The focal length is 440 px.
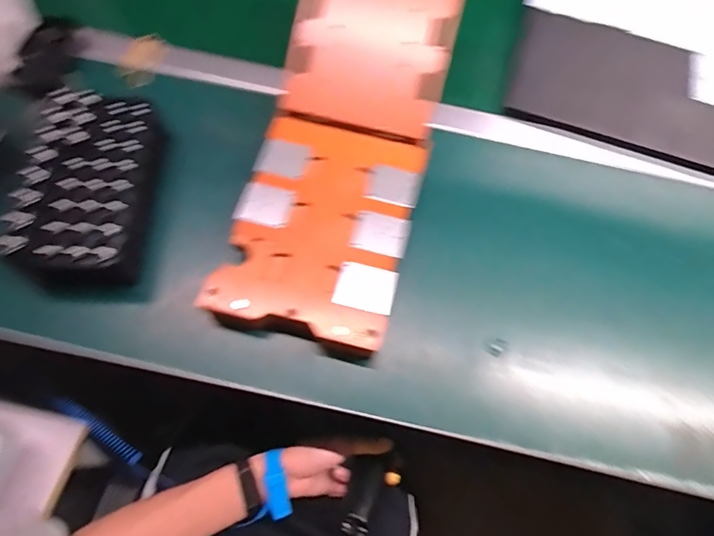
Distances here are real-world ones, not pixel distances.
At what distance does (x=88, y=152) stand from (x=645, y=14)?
73.0cm

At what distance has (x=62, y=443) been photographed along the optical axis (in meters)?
0.585

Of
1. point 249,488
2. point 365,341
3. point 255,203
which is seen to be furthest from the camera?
point 249,488

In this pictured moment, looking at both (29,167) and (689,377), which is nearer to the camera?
(29,167)

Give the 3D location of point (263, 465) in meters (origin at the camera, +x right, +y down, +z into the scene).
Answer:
(-0.103, 0.219, 0.505)

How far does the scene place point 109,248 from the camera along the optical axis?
40.8 cm

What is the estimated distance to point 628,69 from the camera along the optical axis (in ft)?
1.878

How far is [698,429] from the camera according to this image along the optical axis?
44.6 centimetres

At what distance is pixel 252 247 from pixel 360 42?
25.3cm

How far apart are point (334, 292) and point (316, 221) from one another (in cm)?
7.8

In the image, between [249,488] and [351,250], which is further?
[249,488]

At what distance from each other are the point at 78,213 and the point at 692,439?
0.632m

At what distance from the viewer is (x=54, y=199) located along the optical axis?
1.386 feet

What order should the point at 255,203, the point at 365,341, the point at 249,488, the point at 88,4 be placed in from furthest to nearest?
the point at 88,4, the point at 249,488, the point at 255,203, the point at 365,341

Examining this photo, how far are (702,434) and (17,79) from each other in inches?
32.91

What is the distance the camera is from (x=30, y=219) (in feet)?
1.333

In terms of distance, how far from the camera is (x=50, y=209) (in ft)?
1.373

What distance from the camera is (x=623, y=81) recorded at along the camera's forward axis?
56.2 cm

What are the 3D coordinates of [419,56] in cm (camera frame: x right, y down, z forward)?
(6.9, -23.1, 47.4)

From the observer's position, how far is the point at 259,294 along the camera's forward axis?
1.389ft

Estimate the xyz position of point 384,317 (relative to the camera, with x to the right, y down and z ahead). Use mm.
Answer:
(26, 45, 412)

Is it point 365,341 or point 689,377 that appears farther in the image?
point 689,377

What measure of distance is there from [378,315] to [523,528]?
28.54 inches
